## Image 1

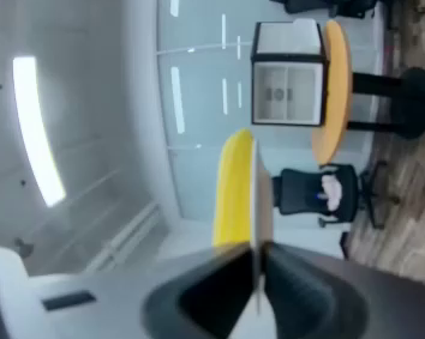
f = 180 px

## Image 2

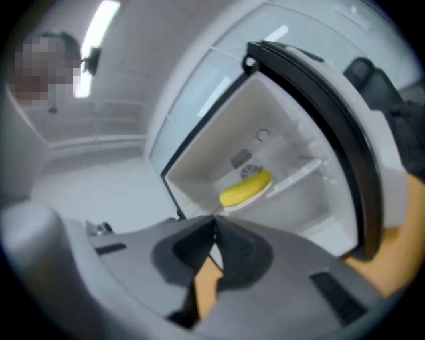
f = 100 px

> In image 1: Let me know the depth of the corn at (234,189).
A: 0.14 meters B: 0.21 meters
A
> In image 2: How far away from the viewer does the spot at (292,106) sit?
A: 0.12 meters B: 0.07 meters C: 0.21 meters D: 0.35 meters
A
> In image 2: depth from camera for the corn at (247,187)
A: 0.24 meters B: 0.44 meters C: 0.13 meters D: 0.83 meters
A
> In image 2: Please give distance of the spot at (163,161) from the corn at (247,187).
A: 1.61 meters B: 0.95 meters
A
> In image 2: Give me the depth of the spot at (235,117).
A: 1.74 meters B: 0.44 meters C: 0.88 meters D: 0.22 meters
D
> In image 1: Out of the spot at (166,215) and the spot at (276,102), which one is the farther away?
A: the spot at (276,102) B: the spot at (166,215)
B
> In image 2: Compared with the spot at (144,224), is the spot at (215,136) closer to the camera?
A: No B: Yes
B
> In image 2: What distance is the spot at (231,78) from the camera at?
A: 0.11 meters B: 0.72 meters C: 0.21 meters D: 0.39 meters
B
